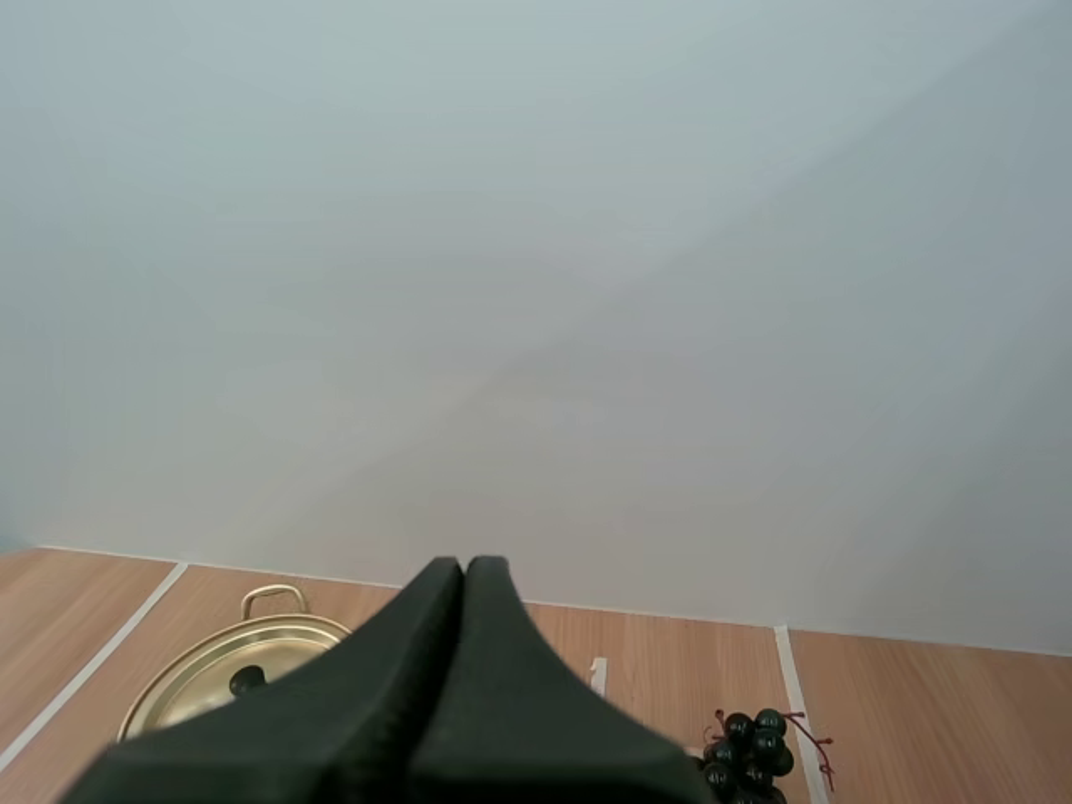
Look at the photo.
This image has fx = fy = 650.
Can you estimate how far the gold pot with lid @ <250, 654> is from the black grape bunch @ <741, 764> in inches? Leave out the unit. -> 14.4
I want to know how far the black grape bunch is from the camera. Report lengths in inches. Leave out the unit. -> 16.6
